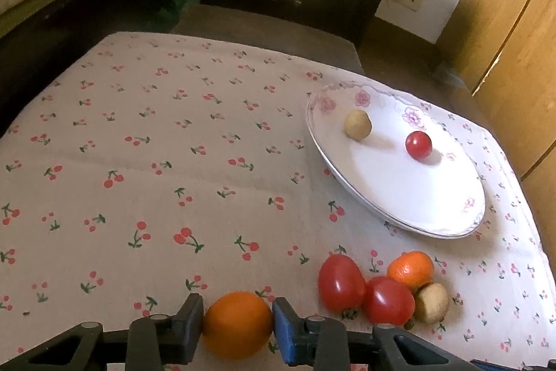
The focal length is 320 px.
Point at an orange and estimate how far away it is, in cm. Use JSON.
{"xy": [239, 322], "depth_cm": 13.6}
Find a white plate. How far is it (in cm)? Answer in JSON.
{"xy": [435, 196], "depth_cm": 25.7}
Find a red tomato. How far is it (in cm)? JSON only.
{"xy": [341, 280], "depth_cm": 17.4}
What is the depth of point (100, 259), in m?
0.17
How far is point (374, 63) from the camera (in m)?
1.01
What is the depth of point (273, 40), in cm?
39.2
